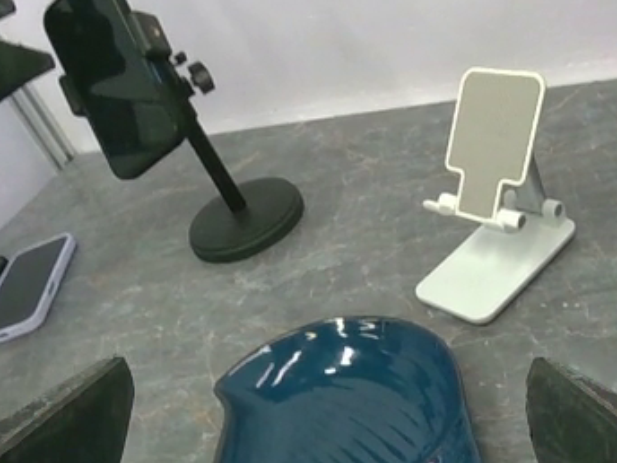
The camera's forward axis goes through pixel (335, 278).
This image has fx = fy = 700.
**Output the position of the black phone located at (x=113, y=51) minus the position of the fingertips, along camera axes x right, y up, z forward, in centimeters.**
-16.0, 18.7, 36.2

